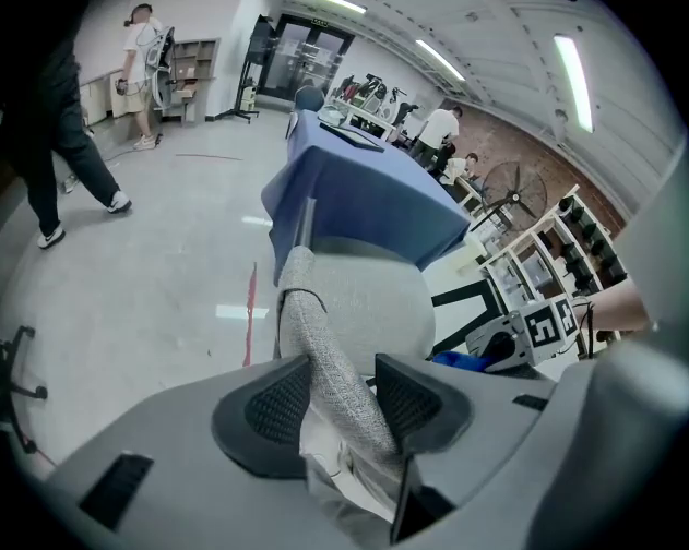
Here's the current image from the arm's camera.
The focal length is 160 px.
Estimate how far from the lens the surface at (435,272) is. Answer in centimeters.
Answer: about 154.2 centimeters
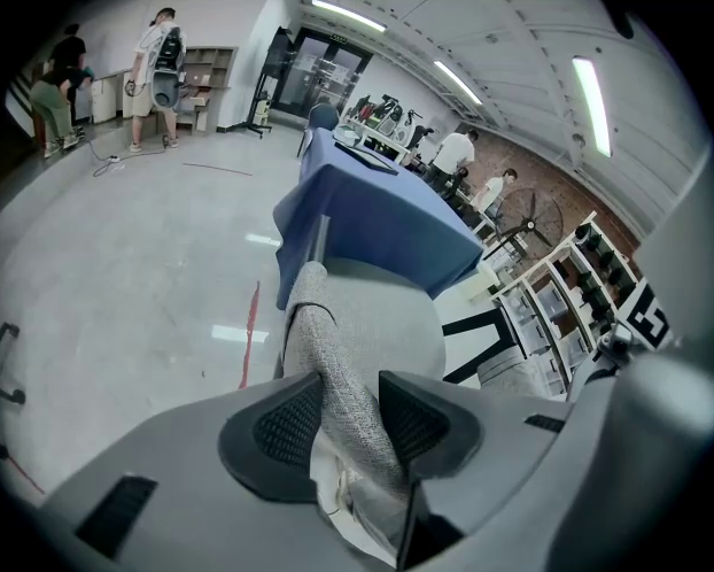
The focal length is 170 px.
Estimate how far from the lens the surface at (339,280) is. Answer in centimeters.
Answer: about 40.8 centimeters
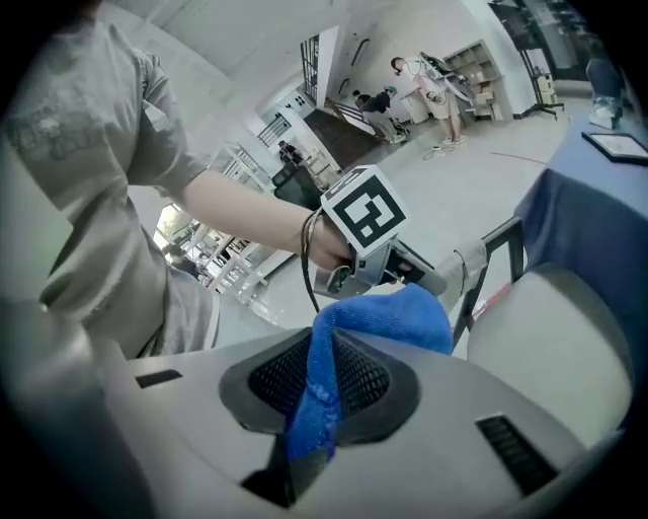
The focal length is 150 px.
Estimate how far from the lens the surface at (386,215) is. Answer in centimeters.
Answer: about 13.5 centimeters
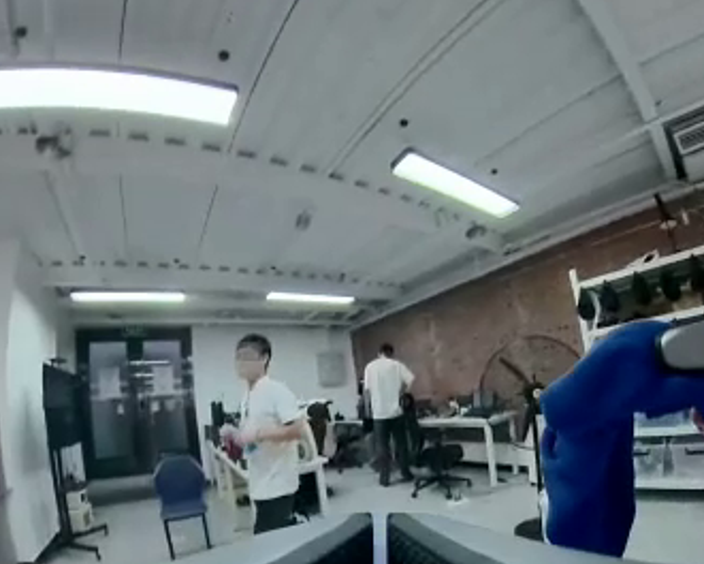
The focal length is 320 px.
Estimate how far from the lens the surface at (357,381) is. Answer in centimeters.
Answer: about 551.9 centimeters
